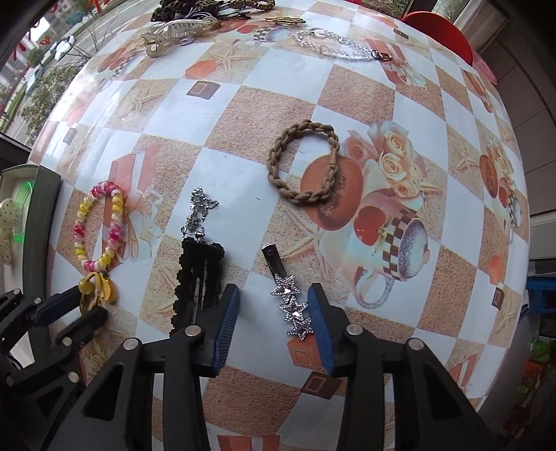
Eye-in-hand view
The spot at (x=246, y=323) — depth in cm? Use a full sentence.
The image puts the spot at (x=246, y=323) at a depth of 12.6 cm.
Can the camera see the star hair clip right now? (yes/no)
Yes.
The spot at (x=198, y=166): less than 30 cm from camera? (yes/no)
Yes.
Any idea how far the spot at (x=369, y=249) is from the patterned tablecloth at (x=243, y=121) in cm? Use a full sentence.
In the real scene, the spot at (x=369, y=249) and the patterned tablecloth at (x=243, y=121) are separated by 12.6 cm, point to point.
